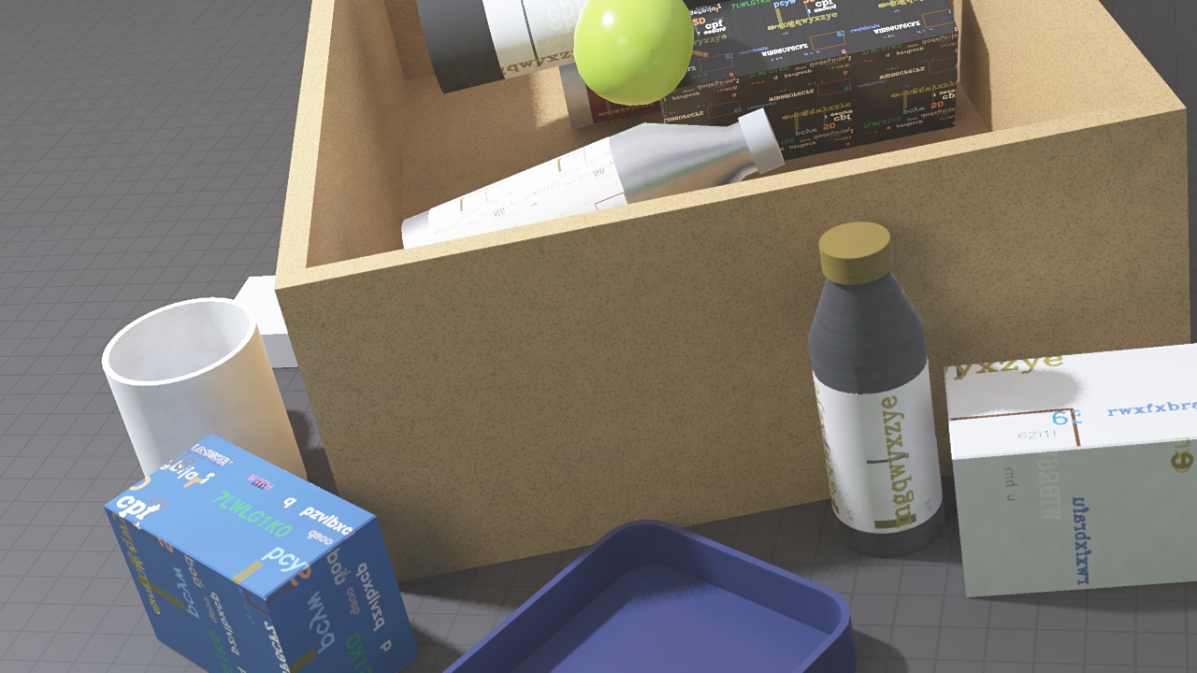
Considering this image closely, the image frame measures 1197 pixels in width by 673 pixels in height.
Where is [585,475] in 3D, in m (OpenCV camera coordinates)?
(-0.006, 0.065, 0.886)

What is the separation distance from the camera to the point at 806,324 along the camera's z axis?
853 mm

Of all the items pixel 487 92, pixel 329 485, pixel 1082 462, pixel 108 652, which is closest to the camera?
pixel 1082 462

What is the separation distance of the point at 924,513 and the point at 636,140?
0.230 metres

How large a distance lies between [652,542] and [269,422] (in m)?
0.213

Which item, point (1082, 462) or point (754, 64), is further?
point (754, 64)

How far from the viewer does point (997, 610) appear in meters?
0.819

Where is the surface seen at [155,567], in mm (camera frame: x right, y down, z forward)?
(-200, 105, 857)

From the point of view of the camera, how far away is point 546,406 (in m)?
0.864

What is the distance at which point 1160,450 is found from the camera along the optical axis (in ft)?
2.544

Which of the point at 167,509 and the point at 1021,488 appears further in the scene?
the point at 167,509

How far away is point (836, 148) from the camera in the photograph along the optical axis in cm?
119.1

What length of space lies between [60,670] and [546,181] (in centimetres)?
33.1

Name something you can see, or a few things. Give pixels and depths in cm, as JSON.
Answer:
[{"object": "mug", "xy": [205, 395], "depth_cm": 92.1}, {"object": "box", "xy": [821, 70], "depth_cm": 112.9}]

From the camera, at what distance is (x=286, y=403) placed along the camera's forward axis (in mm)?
1065

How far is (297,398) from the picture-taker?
1.067 meters

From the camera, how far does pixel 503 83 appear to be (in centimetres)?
137.1

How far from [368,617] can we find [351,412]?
93 mm
